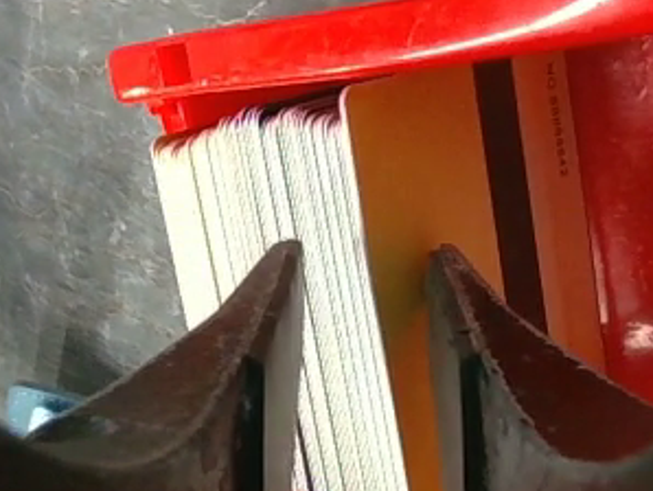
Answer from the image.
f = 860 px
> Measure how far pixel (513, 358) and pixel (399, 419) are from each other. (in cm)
Approximately 6.0 cm.
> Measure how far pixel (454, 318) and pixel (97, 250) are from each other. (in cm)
Approximately 21.3 cm.
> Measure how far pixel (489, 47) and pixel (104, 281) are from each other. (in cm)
Approximately 21.7 cm.
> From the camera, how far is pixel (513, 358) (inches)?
Close to 3.7 in.
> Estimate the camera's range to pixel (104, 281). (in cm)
Estimated at 30.1 cm.
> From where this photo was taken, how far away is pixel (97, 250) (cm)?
29.8 cm, roughly.
